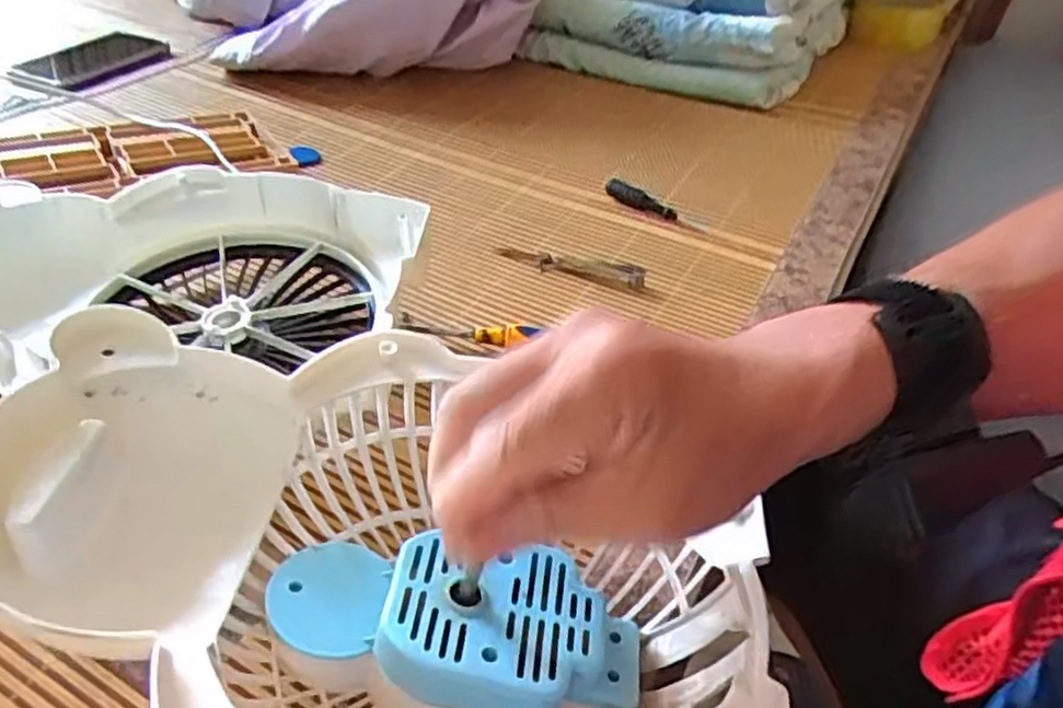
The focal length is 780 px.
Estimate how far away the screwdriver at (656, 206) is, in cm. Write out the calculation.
Edge pixels: (605, 183), (702, 230)
Physical size across the view ~ 9.3 cm
Size in the image = sqrt((702 - 605)**2 + (230 - 183)**2) = 108 px
Depth = focal length * physical size / size in the image = 780 * 9.3 / 108 = 67.2 cm
